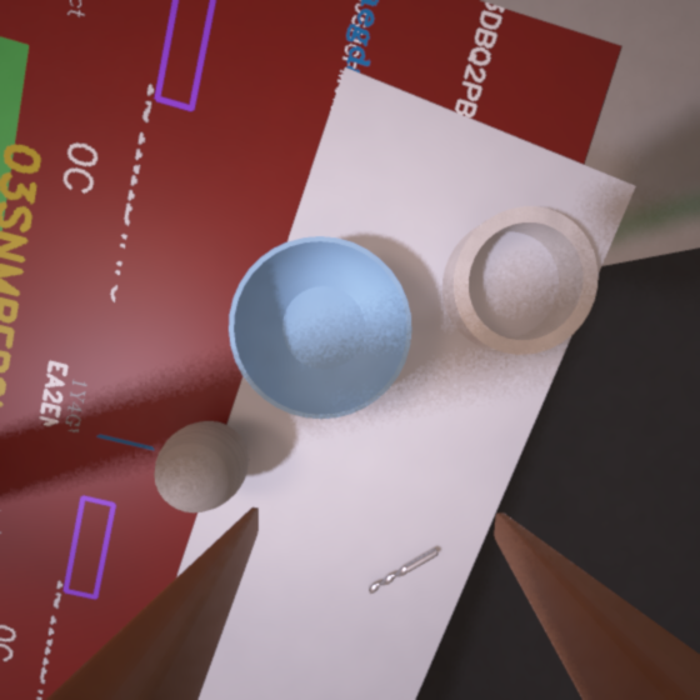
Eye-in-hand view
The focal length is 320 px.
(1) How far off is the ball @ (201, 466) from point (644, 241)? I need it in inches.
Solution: Approx. 46.2 in.
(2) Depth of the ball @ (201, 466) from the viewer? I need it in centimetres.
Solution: Approx. 18.8 cm.
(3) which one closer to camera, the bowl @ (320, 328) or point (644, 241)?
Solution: The bowl @ (320, 328).
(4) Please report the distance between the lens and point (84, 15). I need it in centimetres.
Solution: Approx. 20.9 cm.
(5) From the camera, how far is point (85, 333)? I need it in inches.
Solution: Approx. 9.1 in.
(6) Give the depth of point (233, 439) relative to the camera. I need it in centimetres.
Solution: Approx. 20.8 cm.
